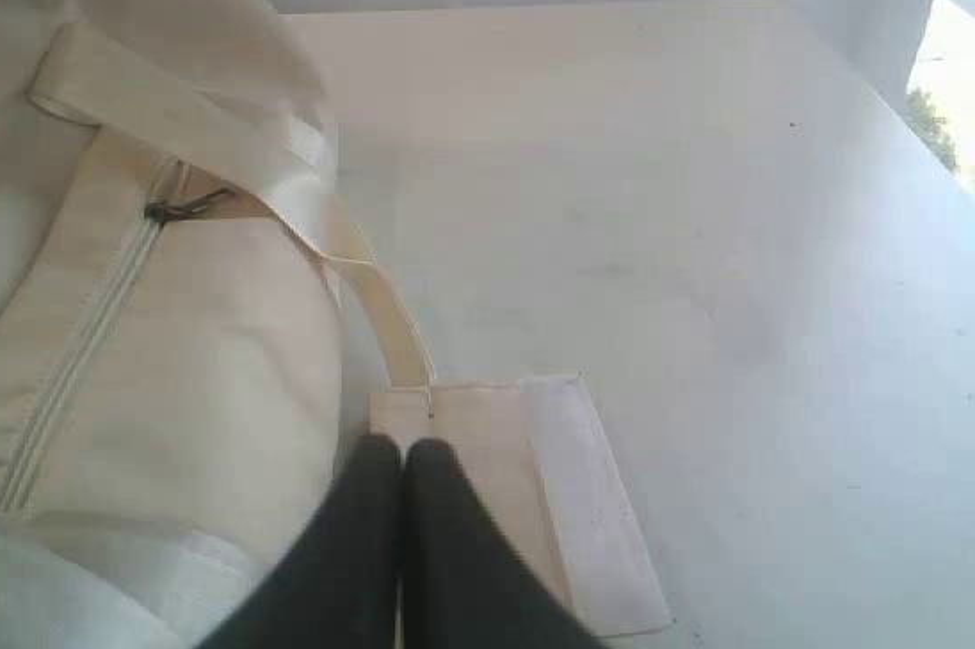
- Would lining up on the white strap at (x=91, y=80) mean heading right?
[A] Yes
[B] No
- [B]
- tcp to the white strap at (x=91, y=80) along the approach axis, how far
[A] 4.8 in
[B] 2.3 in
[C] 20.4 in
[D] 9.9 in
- [D]
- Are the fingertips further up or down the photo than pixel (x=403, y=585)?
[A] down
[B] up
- [B]
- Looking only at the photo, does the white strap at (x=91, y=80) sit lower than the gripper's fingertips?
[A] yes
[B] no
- [B]
